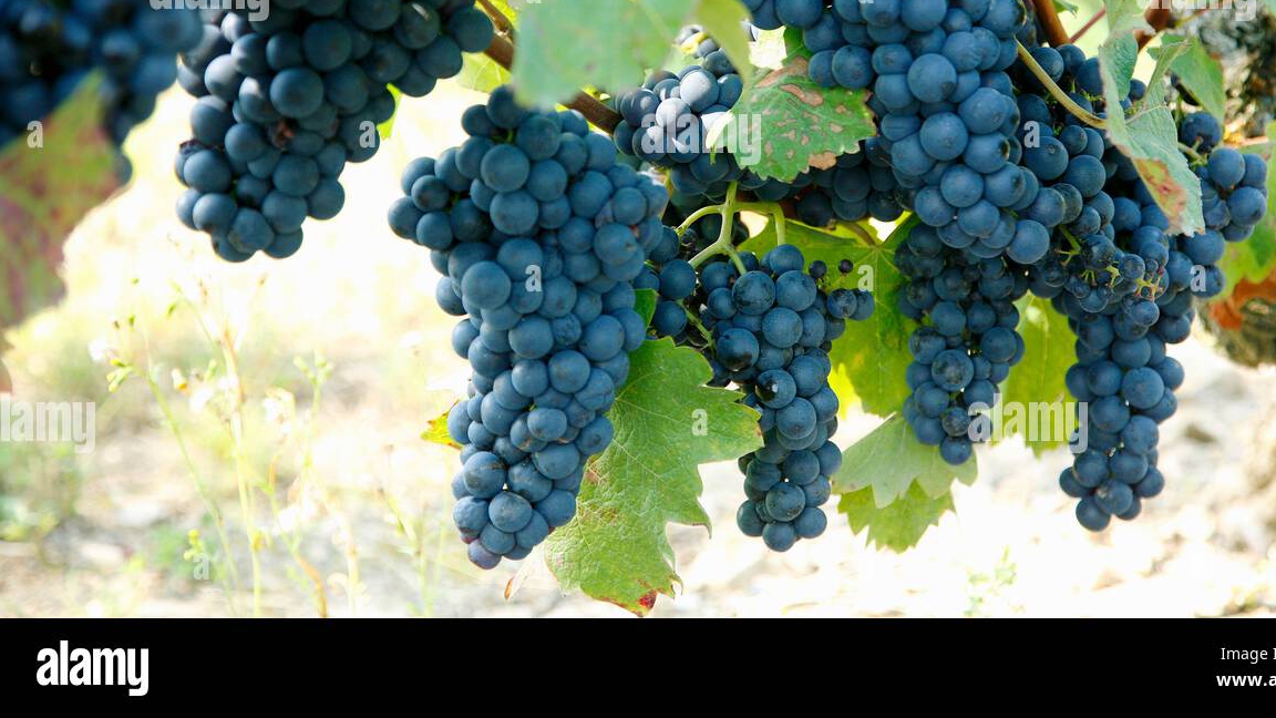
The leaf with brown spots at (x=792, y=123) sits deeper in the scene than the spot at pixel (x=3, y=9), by 193 millimetres.
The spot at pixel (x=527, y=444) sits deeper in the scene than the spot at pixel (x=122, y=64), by 157 millimetres.
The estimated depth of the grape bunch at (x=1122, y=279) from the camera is 723 millimetres.
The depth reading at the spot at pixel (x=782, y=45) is 725 millimetres.
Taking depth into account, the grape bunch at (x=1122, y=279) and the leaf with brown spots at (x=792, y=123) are 137 millimetres apart.
